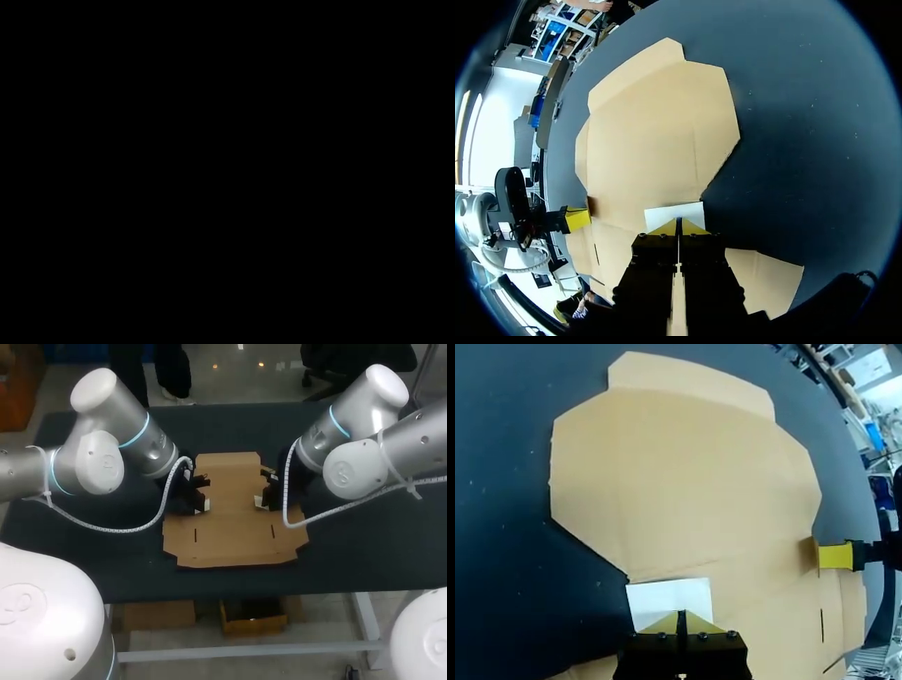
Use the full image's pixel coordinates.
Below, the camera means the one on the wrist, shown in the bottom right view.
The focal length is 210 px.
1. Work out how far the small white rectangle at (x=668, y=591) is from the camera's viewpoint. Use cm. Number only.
11
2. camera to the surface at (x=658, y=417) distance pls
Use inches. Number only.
6
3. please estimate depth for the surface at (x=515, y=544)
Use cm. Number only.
9
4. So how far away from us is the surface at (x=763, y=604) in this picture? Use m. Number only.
0.14
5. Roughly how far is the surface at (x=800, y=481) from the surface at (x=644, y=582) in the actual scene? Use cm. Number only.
20
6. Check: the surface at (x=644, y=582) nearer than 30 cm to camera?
yes
